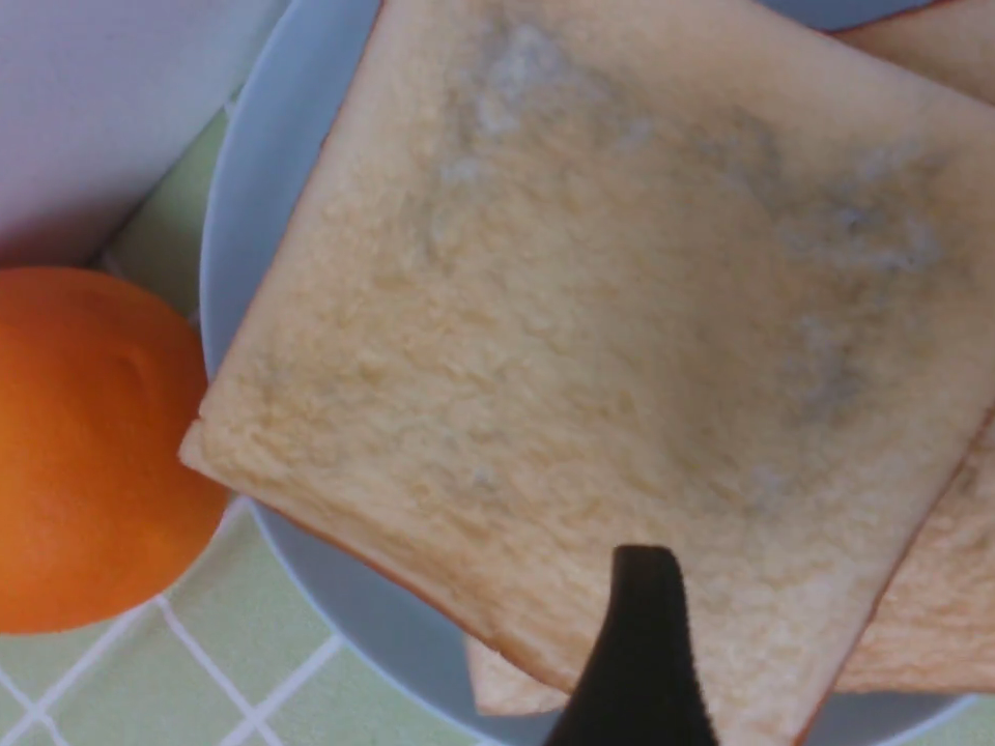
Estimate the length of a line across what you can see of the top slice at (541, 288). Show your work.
Physical size ≈ 10.6 cm
Endpoints: (310, 183), (948, 475)
Size in the image = √((948 − 310)² + (475 − 183)²) = 702 px
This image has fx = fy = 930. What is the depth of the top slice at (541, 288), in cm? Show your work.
Depth = focal length × physical size ÷ size in the image = 930 × 10.6 ÷ 702 = 14.0 cm
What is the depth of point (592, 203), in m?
0.15
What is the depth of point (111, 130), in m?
0.21
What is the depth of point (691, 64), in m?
0.14
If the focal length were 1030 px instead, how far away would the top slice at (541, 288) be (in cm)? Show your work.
Depth = focal length × physical size ÷ size in the image = 1030 × 10.6 ÷ 702 = 15.6 cm
